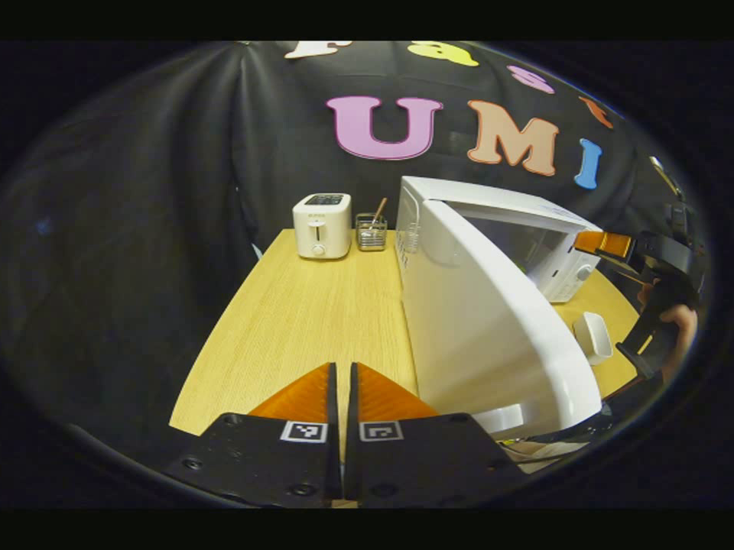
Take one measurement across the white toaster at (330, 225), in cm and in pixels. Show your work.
Real size ≈ 13.4 cm
Opposite edges: (293, 227), (351, 225)
Apparent size = √((351 − 293)² + (227 − 225)²) = 58 px
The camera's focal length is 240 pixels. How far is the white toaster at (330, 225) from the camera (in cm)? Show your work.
Depth = focal length × real size / apparent size = 240 × 13.4 / 58 = 55.4 cm
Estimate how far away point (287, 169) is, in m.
0.65
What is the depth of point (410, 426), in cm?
7.3
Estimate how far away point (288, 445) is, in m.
0.06
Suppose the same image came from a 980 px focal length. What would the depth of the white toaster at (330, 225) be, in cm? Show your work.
Depth = focal length × real size / apparent size = 980 × 13.4 / 58 = 226.4 cm
